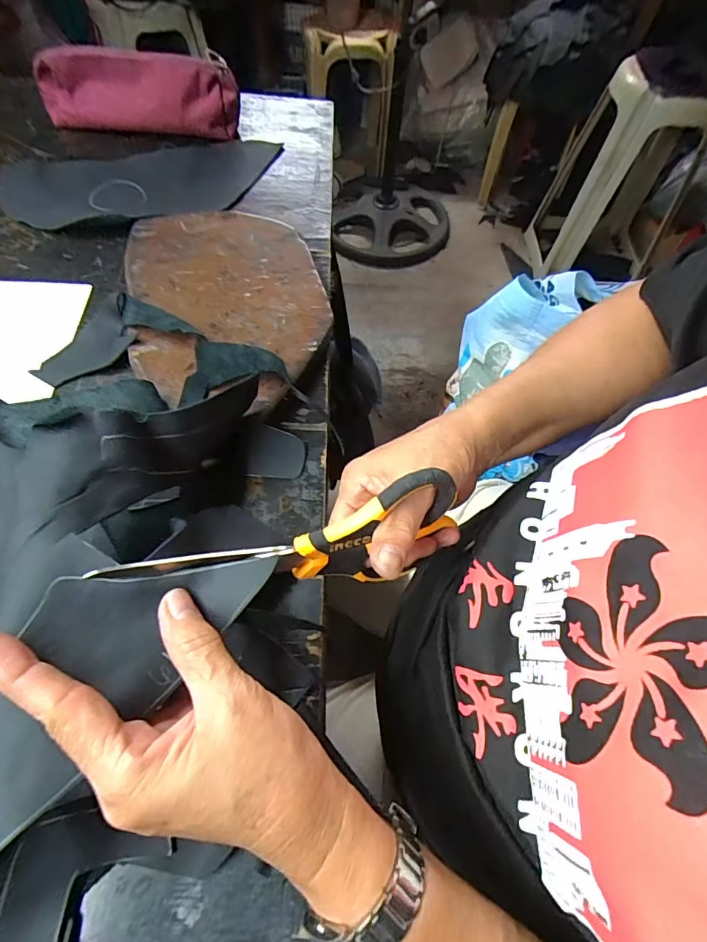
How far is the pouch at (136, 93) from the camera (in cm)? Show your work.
Endpoints: (36, 84), (239, 101)
Real size ≈ 25.2 cm
Apparent size = √((239 - 36)² + (101 - 84)²) = 204 px
Focal length ≈ 460 px
Distance from the camera = focal length × real size / apparent size = 460 × 25.2 / 204 = 56.8 cm
